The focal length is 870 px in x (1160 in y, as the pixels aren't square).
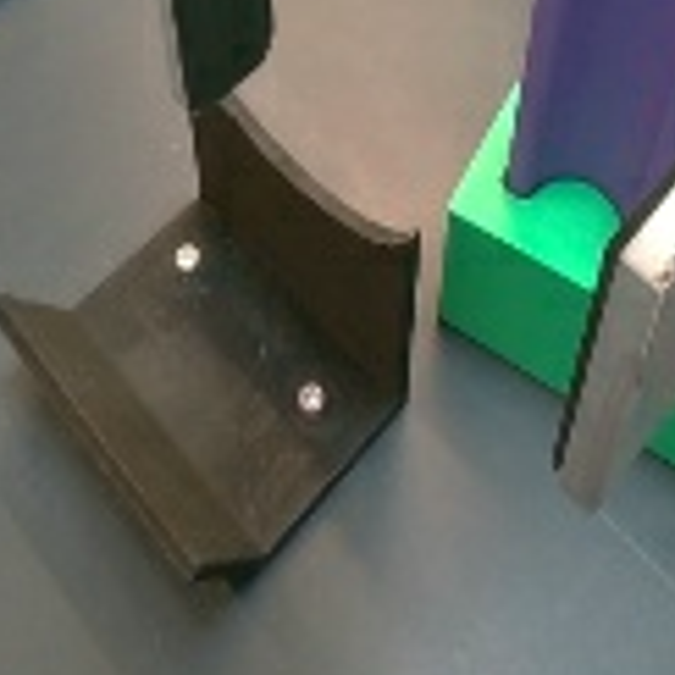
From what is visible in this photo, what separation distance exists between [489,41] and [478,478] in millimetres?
196

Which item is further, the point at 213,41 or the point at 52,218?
the point at 52,218

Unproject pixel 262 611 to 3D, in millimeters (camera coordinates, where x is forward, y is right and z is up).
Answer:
(304, -26, -73)

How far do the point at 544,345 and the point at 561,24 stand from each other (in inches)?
3.73

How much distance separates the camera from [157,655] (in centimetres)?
29.6

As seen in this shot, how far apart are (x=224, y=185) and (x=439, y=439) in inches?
4.72

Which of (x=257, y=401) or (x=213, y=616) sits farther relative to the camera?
(x=257, y=401)

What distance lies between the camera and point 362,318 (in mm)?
328

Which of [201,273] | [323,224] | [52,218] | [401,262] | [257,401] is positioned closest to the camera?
[401,262]

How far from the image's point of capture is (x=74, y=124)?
42.0cm

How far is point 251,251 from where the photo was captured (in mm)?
371

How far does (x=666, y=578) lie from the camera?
30.9 cm

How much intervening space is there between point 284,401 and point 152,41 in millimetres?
188

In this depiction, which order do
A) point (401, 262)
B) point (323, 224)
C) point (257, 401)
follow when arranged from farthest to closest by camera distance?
point (257, 401) > point (323, 224) > point (401, 262)

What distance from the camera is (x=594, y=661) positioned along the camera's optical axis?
0.294 m

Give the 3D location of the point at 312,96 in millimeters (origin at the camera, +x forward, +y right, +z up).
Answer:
(427, -12, 88)

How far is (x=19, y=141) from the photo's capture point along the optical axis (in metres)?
0.415

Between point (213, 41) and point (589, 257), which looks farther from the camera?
point (589, 257)

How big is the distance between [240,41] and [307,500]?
0.574 ft

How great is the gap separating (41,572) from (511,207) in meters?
0.200

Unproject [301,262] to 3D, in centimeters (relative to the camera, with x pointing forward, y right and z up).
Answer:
(34.4, -1.4, 2.2)

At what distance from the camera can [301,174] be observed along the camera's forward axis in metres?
0.322

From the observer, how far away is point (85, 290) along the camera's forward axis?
0.373 metres
